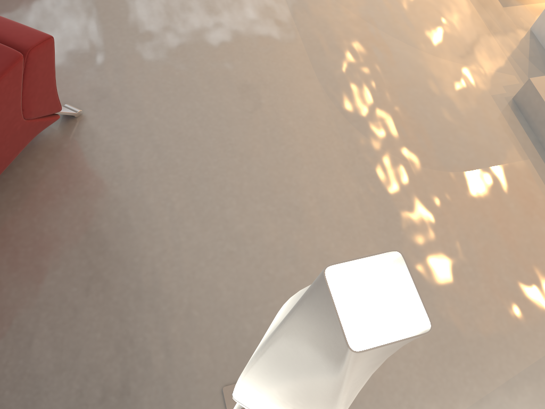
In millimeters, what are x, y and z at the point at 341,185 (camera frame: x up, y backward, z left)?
(113, -2752, -402)

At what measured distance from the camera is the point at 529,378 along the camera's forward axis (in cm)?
235

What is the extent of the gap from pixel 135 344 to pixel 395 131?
1963 mm

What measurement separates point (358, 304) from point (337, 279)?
0.19 ft

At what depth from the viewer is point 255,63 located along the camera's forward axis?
3118 mm

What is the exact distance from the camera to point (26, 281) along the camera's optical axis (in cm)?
230

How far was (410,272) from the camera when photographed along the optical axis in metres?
0.60

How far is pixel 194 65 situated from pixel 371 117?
1.19 metres

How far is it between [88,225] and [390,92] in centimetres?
205

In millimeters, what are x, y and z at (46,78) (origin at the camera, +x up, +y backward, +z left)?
(608, -2271, 1087)

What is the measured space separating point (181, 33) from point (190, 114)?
0.68m

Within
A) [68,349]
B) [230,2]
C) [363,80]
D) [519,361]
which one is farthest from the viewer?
[230,2]

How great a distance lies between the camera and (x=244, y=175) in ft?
8.90

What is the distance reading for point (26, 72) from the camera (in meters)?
2.11

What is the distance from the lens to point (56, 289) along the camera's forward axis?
2.30 meters

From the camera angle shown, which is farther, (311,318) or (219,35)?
(219,35)

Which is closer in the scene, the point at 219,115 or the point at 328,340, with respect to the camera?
the point at 328,340

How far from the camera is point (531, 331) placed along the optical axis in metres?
2.46

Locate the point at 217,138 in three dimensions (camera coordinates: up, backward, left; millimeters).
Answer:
(395, -2811, 325)

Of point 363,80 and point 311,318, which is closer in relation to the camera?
point 311,318

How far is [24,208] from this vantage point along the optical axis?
2.48 metres

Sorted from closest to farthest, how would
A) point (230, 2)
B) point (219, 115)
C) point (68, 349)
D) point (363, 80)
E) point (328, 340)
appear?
point (328, 340)
point (68, 349)
point (219, 115)
point (363, 80)
point (230, 2)

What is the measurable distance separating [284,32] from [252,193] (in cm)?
130
